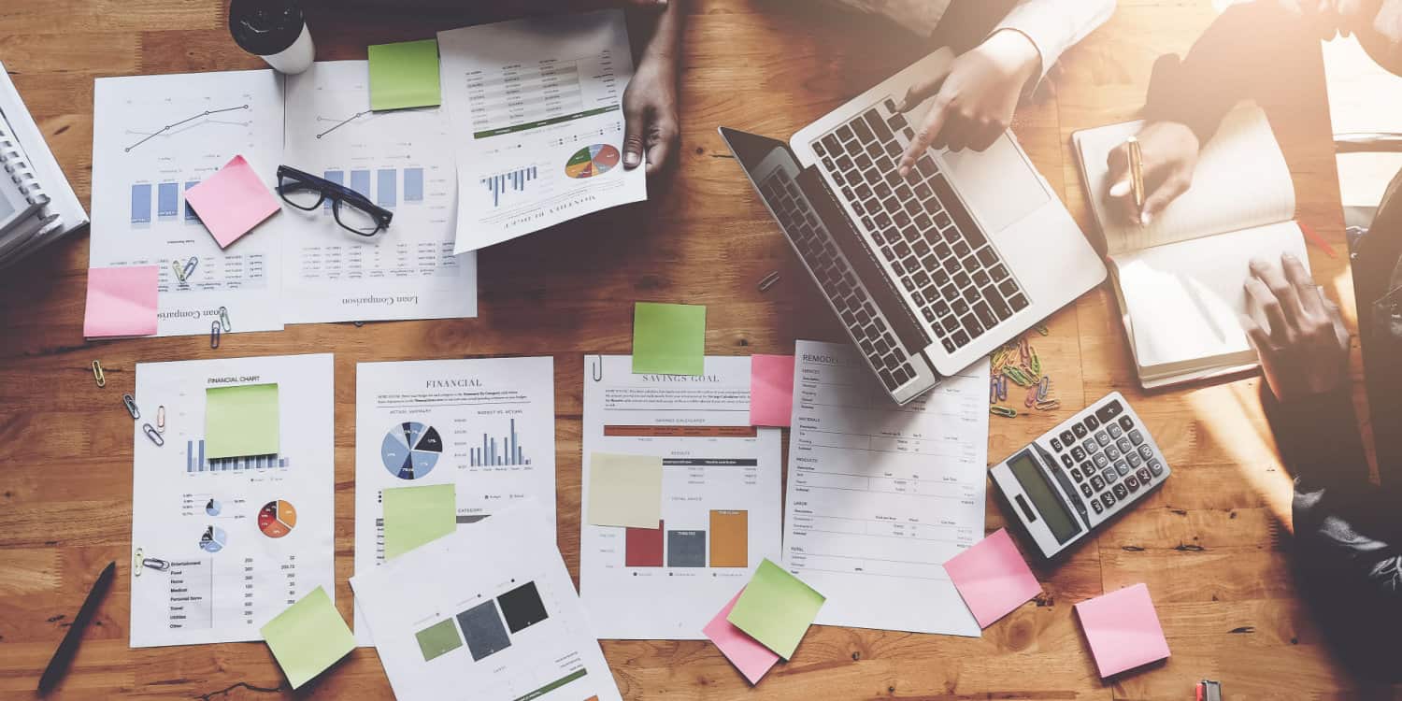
What's the camera's distance to the calculator? [centimeters]
98.0 centimetres
Give an estimate of the distance between the laptop keyboard @ (920,229) and the black pen @ (76,630). [centimeters]
92.6 centimetres
The open notebook is how far from the camera? [centimeters]
99.6 centimetres
depth of the laptop keyboard @ (920,229)
[centimeters]
96.5 centimetres
Checking: how far is the open notebook @ (1194,247) from the financial chart document @ (885,493)? [centimeters]
40.2 centimetres
depth from camera for the financial chart document @ (885,493)
[centimeters]
99.6 centimetres
How much distance separates the camera from the black pen? [centimeters]
97.2 centimetres
